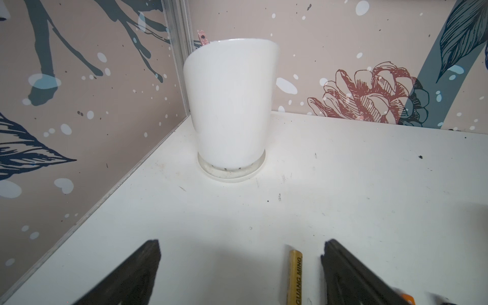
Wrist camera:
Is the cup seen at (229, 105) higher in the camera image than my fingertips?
Yes.
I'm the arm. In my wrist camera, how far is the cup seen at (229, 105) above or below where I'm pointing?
40 mm up relative to the gripper axis.
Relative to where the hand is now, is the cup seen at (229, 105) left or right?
The answer is left.
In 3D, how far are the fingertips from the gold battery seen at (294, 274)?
Around 102 mm, I'd say.
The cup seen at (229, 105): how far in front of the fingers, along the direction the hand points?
Close to 140 mm.
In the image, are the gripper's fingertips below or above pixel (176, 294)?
The gripper's fingertips appear above pixel (176, 294) in the image.
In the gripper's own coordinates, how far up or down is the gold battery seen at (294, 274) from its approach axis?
It's 83 mm down.
